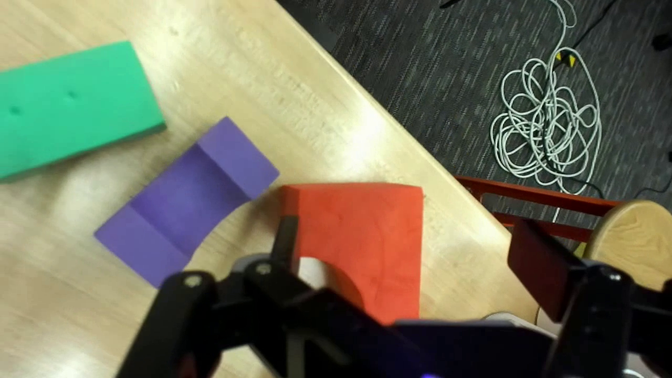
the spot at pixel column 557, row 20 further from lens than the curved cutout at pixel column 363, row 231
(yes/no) Yes
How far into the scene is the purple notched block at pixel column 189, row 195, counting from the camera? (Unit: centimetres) 17.7 cm
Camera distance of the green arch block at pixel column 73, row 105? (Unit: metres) 0.155 m
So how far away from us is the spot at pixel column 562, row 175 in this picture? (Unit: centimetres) 172.9 cm
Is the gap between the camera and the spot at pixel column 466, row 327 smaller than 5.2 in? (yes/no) Yes
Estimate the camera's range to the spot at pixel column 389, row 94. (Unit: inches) 54.5 in
